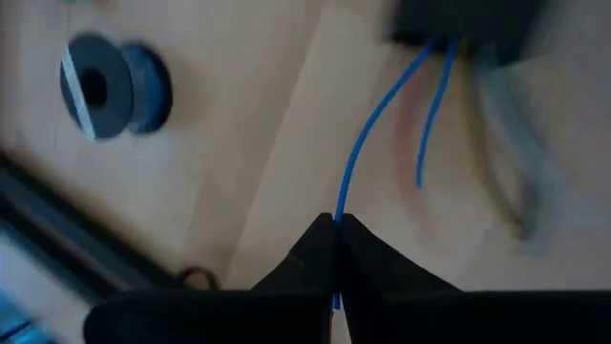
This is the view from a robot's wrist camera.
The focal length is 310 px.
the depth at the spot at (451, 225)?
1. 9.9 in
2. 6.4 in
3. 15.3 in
2
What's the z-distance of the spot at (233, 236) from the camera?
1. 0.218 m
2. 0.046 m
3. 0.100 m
1
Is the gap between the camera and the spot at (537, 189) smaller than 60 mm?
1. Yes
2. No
2
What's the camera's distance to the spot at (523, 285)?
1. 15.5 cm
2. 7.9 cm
1
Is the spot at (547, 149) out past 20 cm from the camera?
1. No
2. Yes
1
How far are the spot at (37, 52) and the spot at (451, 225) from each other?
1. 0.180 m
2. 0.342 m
2
